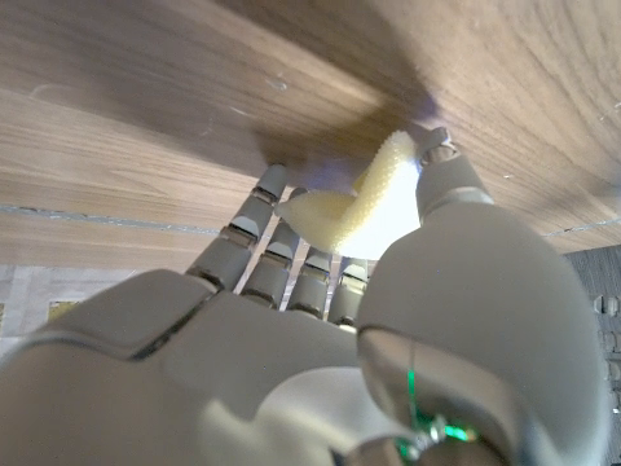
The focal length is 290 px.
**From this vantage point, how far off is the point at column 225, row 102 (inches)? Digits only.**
5

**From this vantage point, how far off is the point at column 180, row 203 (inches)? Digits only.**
9

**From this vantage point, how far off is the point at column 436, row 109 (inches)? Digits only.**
5

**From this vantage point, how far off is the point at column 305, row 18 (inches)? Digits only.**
3

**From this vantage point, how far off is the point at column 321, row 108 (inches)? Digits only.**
5

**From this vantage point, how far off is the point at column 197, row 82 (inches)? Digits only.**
4

